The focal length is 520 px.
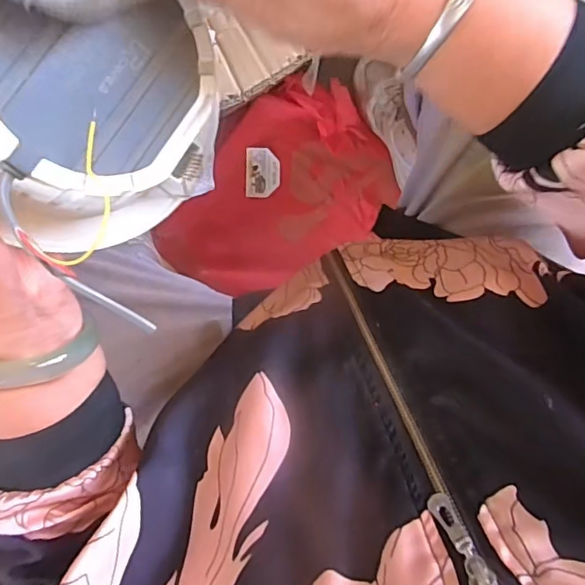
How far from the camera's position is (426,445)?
0.22m

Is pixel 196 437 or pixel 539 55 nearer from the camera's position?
pixel 539 55

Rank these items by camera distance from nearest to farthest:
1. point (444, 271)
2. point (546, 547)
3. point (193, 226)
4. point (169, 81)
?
1. point (546, 547)
2. point (169, 81)
3. point (444, 271)
4. point (193, 226)

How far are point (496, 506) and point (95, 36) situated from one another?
23.9cm

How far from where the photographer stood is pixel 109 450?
0.29 m

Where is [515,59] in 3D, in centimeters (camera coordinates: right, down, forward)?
(9.8, -10.2, 22.9)

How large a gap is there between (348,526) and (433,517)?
0.03 metres

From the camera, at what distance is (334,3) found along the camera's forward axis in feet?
0.68

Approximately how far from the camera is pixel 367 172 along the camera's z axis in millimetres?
843

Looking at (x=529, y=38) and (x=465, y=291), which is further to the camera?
(x=465, y=291)

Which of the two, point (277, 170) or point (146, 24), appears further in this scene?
point (277, 170)

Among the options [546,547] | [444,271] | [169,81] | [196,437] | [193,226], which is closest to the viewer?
[546,547]

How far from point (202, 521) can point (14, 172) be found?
173 millimetres

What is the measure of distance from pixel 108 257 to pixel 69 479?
21.3 cm

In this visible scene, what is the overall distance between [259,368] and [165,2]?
18.5 cm

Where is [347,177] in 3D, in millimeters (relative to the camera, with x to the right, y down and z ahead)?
(88, -186, 847)

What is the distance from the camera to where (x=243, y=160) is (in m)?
0.85

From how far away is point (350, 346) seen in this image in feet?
0.95

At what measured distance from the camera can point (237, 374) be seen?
29.3 centimetres

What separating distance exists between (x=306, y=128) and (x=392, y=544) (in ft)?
2.43

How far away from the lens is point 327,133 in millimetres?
846

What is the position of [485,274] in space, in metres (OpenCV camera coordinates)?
(0.110, -0.010, 0.299)

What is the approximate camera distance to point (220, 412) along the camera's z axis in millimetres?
279
